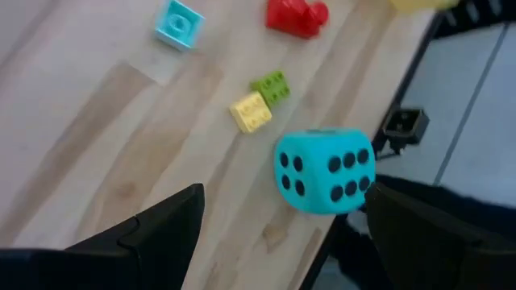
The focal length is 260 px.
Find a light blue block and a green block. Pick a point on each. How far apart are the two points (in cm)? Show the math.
Light blue block: at (314, 152), depth ≈ 24.3 cm
Green block: at (271, 85), depth ≈ 27.2 cm
Offset in the image plane ≈ 7.9 cm
Depth offset = 27.2 - 24.3 = 2.9 cm
Straight-line distance = sqrt(offset in the image plane^2 + depth offset^2) = sqrt(7.9^2 + 2.9^2) = 8.4 cm
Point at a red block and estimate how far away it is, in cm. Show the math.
Position in the image: (298, 18)
Edges: (267, 15), (326, 21)
Span in pixels = sqrt((326 - 267)^2 + (21 - 15)^2) = 59 px
True span ≈ 6.3 cm
Depth = focal length * true span / span in pixels = 260 * 6.3 / 59 = 27.8 cm
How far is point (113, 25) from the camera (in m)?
0.22
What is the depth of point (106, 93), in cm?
22.4
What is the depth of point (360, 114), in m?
0.37
